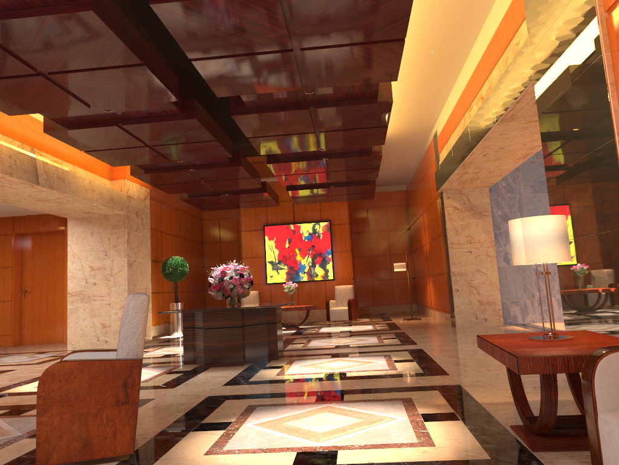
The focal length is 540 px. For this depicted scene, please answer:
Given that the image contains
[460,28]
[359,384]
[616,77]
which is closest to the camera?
[616,77]

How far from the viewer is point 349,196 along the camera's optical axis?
46.5 ft

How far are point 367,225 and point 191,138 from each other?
1054cm

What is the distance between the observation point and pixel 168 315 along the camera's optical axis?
1436 centimetres

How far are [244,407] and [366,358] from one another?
9.37 feet

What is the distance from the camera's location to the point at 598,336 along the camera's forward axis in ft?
10.6

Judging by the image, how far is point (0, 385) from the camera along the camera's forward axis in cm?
647

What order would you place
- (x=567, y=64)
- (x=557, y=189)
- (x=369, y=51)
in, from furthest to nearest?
(x=369, y=51) > (x=557, y=189) > (x=567, y=64)

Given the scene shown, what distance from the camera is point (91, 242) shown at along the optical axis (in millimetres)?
11366

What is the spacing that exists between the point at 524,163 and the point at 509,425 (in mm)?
8564

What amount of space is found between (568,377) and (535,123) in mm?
3887

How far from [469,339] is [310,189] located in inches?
229

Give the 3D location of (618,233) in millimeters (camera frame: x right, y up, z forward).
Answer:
(2095, -152, 3636)

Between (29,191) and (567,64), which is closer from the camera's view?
(567,64)

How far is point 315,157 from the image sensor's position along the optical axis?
10.00 m

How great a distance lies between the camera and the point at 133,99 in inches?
252

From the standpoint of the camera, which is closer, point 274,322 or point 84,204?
point 274,322

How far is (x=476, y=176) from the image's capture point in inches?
378

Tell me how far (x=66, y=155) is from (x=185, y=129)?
340cm

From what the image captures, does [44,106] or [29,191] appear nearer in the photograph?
[44,106]

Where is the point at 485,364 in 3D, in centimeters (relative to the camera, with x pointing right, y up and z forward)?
(190, -166, 579)

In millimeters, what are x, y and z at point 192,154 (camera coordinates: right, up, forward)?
(-1975, 950, 9043)

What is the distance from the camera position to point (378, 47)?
540 cm
